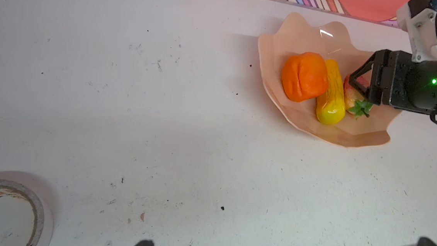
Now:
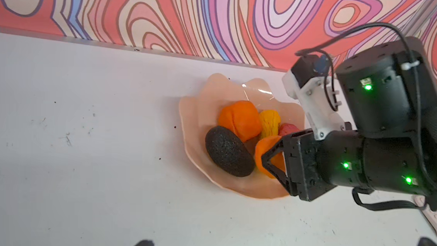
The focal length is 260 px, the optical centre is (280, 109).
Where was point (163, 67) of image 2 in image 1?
[239, 5]
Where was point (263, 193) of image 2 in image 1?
[334, 140]
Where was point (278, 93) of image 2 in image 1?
[356, 39]
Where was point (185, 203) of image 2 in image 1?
[259, 139]
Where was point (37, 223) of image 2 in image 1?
[137, 134]
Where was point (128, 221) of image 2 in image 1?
[209, 146]
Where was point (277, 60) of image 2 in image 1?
[354, 6]
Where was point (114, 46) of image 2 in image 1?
out of view
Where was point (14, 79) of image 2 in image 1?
[115, 6]
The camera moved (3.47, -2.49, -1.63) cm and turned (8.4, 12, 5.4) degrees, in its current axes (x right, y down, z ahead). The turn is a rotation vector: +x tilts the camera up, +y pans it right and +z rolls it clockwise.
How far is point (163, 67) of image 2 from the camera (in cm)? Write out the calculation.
Match in image 1: (239, 5)
Lens distortion: small, but non-square pixels can throw off triangulation
Depth ≈ 53.3 cm
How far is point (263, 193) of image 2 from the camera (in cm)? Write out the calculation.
Match in image 1: (334, 140)
Lens distortion: small, but non-square pixels can throw off triangulation
Depth ≈ 38.9 cm
